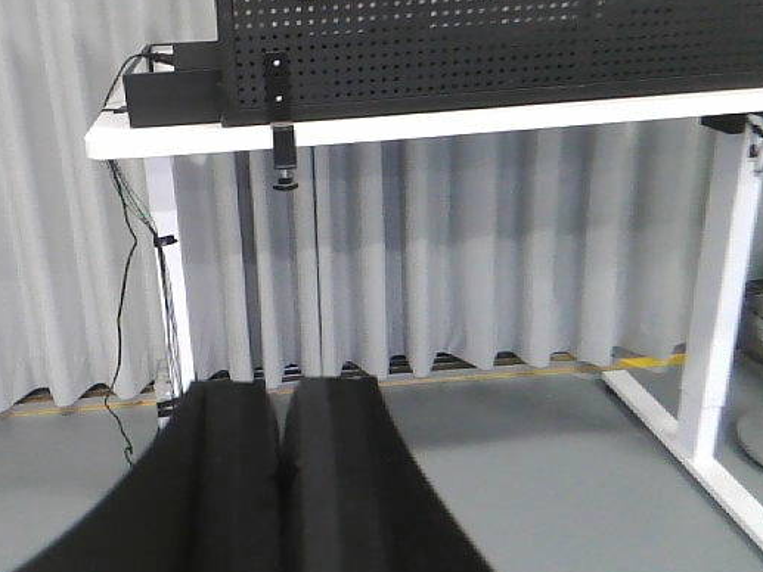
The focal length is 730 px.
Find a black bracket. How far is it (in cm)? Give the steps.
Position in the image: (276, 61)
Endpoints: (274, 53), (286, 191)
Apparent span = √((286 − 274)² + (191 − 53)²) = 139 px
Actual span ≈ 18.0 cm
Depth = focal length × actual span / apparent span = 730 × 18.0 / 139 = 94.5 cm
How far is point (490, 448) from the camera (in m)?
1.650
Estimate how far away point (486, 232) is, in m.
1.782
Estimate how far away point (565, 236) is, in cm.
182.7
